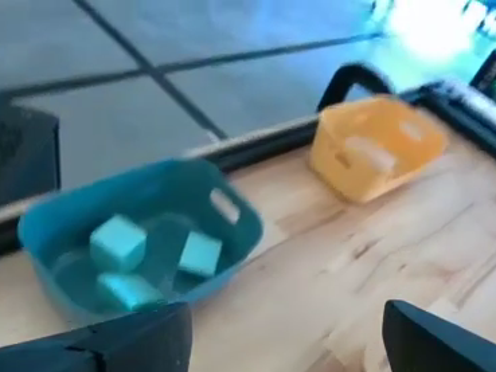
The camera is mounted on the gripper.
1. Is the teal tray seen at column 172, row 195 within 4 centimeters of the gripper's line of approach?
no
2. Estimate how much forward motion is left before the fingertips draw even with the teal tray.
Estimated 26.4 centimeters.
